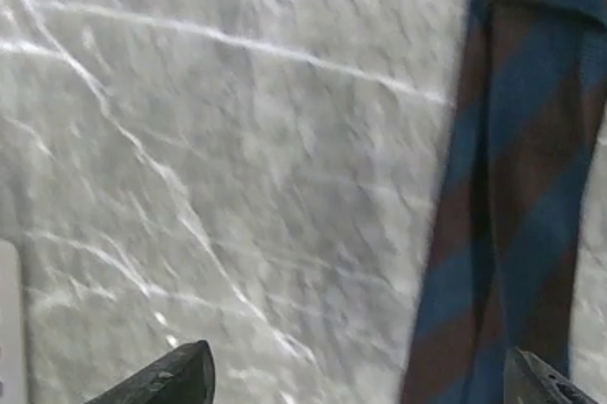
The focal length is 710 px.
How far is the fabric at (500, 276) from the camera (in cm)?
26.3
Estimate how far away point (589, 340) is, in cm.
26.3
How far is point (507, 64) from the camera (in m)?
0.25
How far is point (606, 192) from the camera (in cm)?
26.1
